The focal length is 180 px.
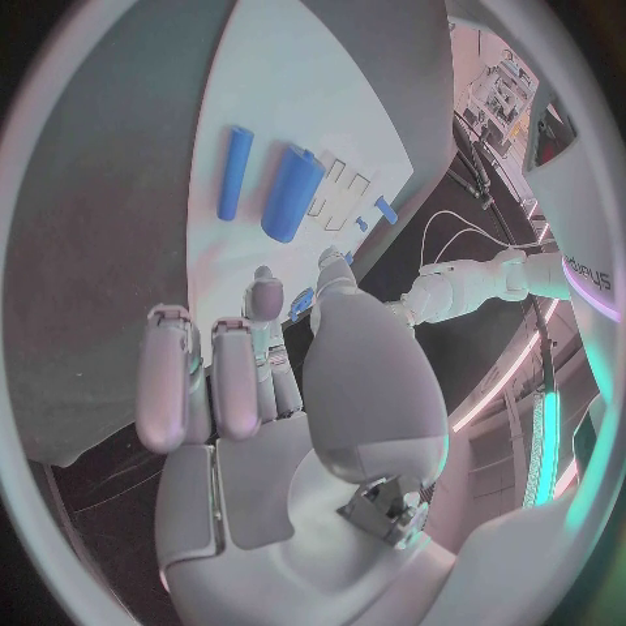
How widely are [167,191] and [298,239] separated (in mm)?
156

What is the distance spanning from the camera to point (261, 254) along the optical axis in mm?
190

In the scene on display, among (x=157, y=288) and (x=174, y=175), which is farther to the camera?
(x=157, y=288)

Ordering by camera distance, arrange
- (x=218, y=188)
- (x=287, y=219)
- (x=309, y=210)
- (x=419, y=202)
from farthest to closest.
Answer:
(x=419, y=202), (x=309, y=210), (x=287, y=219), (x=218, y=188)

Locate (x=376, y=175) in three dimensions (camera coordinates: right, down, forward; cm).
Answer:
(9.9, -15.6, 21.1)

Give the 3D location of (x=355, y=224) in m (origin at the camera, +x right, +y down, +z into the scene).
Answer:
(0.086, -0.123, 0.290)

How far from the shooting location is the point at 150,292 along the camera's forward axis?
11.5 cm

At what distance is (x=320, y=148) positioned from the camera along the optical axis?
12.7cm

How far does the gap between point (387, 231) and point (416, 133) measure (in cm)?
33.1

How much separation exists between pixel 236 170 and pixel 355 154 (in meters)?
0.14

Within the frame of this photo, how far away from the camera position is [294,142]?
110 mm

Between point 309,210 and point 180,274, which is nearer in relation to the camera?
point 180,274

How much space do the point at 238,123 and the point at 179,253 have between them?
0.09 metres

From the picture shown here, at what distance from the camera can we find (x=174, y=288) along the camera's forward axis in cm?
13.3

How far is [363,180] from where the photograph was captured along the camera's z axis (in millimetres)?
174

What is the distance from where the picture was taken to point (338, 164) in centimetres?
14.5

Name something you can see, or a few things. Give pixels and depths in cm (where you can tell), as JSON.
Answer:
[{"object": "board", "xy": [301, 91]}, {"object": "cylinders", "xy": [291, 192], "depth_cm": 11.7}]

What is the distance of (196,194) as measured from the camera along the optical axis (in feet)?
0.30
